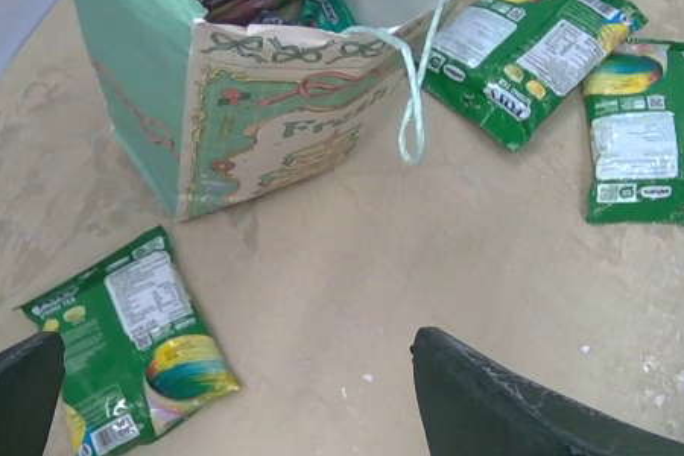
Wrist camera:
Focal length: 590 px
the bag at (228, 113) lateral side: Left
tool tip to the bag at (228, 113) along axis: 219 millimeters
